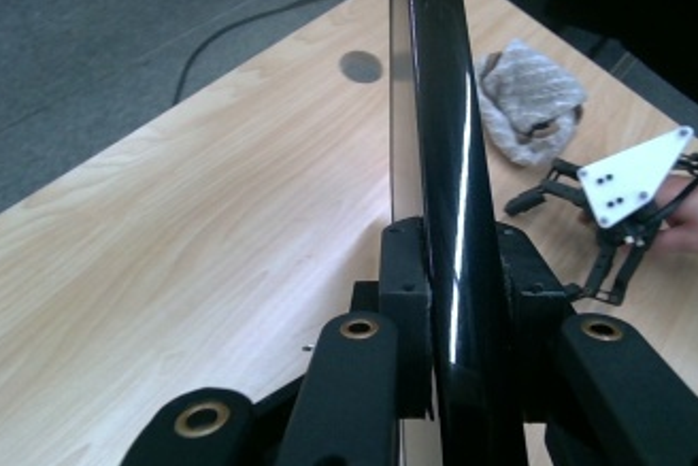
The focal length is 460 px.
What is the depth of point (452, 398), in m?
0.079
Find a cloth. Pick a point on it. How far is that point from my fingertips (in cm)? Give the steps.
Where the fingertips would meet: pixel (445, 259), depth ≈ 11.2 cm
Cloth: pixel (530, 94), depth ≈ 48.4 cm
Ahead = object depth − fingertip depth = 48.4 − 11.2 = 37.2 cm
Right of the fingertips ≈ 12.3 cm
Down from the fingertips ≈ -16.7 cm
Distance = √(ahead² + right² + down²) = √(37.2² + 12.3² + (-16.7)²) = 42.6 cm
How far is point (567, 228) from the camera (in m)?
0.487
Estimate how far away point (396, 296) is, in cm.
8.3
